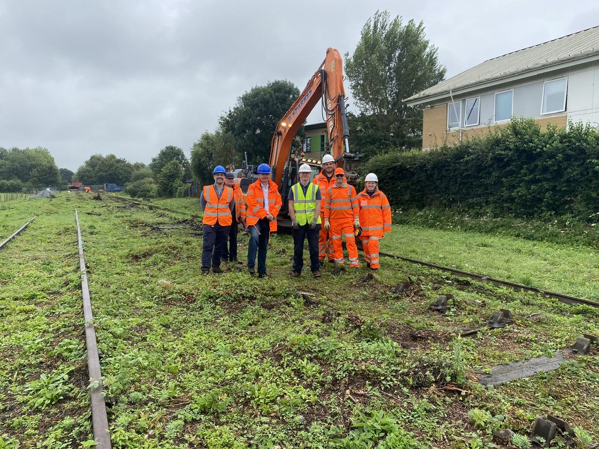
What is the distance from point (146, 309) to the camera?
4922 millimetres

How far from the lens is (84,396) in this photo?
2.91 metres

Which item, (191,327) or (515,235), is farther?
(515,235)

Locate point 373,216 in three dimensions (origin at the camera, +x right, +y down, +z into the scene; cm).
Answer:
(143, -15, 724)

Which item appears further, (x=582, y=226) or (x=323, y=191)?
(x=582, y=226)

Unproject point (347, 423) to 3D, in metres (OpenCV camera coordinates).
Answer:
(0.33, 1.37, 2.58)

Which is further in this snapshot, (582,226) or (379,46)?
(379,46)

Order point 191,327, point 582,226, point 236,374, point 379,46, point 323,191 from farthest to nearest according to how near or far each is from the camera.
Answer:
point 379,46 > point 582,226 > point 323,191 > point 191,327 > point 236,374

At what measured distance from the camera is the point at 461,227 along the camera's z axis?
42.5 ft

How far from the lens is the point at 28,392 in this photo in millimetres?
3062

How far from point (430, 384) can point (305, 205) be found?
4134 mm

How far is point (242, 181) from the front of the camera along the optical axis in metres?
13.0

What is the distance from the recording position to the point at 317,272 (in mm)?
6785

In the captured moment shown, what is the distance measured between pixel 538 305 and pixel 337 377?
12.2ft

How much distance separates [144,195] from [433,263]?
44.8 meters

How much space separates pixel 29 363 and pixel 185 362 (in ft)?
4.91

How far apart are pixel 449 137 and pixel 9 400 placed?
65.0ft

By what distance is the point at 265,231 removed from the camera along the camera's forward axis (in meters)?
6.82

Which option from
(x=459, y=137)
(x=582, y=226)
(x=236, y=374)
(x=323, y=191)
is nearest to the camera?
(x=236, y=374)

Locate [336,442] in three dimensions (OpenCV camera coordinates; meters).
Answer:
(0.24, 1.39, 2.37)

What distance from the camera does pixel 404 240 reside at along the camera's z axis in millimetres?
11266

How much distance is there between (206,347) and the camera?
3.74 m

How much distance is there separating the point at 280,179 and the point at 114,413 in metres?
9.01
